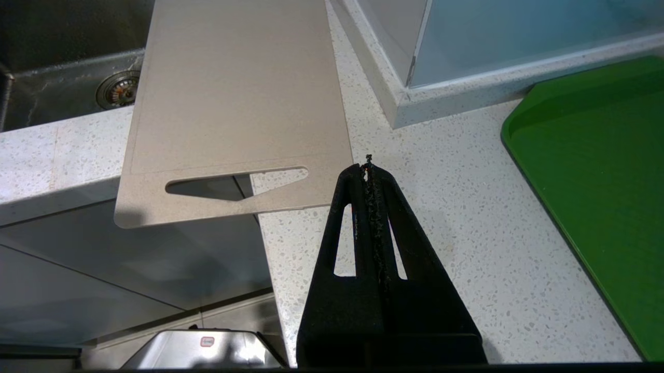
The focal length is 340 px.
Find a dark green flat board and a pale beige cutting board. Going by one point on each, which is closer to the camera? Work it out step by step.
Dark green flat board: pixel (602, 187), depth ≈ 34.5 cm
Pale beige cutting board: pixel (233, 93), depth ≈ 39.6 cm
Comparison: 34.5 < 39.6
Closer to the camera: dark green flat board
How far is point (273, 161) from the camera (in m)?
0.35
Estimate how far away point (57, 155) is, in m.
0.37
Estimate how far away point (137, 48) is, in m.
0.75
